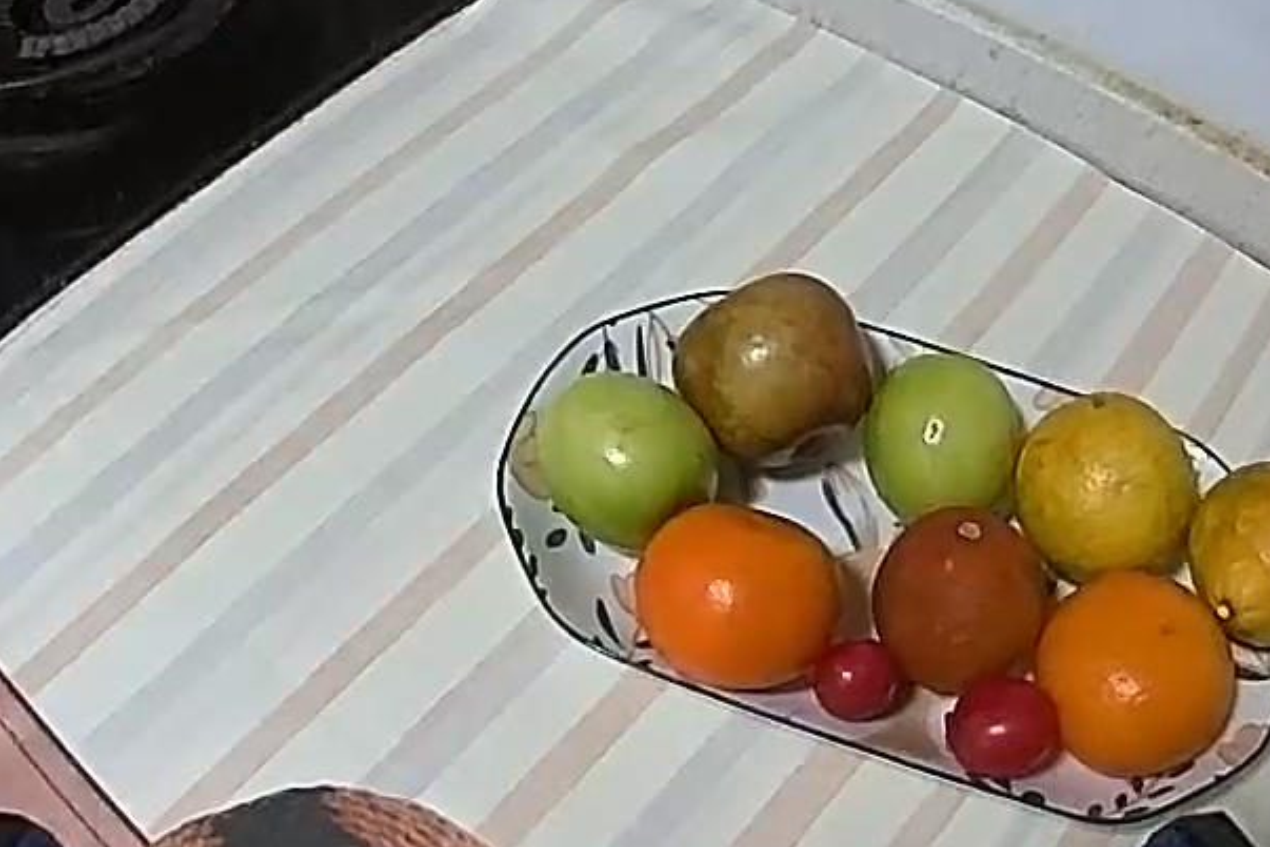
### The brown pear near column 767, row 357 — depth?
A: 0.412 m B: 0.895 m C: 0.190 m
A: 0.412 m

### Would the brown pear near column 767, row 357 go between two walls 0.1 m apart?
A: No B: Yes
B: Yes

